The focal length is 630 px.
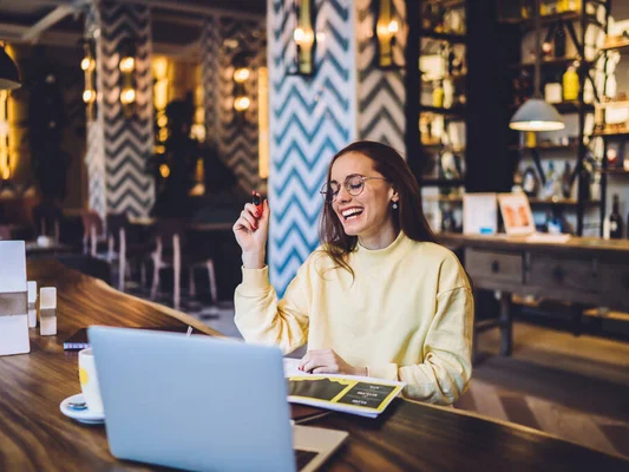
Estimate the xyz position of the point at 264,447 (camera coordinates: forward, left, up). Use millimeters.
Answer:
(883, 70, -297)

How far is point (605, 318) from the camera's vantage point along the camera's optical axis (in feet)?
18.1

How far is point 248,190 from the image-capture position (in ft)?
36.6

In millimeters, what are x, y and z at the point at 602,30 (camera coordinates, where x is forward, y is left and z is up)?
(5545, -2516, 1800)

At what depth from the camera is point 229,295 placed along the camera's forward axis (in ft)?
23.7

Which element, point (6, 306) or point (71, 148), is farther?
point (71, 148)

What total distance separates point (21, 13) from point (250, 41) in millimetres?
3985

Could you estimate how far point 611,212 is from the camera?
5.54m

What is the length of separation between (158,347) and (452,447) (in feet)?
1.71

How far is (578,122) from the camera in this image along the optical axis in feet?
18.8

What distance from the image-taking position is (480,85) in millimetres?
5767

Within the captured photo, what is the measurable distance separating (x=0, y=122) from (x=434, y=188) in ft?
30.0

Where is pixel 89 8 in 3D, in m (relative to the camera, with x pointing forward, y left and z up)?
(9.26, 3.33, 3.36)

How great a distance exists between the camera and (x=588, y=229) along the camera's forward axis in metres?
5.81

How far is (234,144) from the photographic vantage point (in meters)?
11.1

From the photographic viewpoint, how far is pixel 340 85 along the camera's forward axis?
4992 mm

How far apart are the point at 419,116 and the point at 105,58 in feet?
18.7

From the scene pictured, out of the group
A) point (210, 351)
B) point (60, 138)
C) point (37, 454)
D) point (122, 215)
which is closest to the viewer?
point (210, 351)

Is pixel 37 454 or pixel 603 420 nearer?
pixel 37 454

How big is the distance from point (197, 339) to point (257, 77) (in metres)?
10.7

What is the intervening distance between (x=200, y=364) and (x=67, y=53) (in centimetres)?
1377

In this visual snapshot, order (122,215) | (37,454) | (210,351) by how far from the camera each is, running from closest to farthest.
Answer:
(210,351) < (37,454) < (122,215)

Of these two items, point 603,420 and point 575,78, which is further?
point 575,78
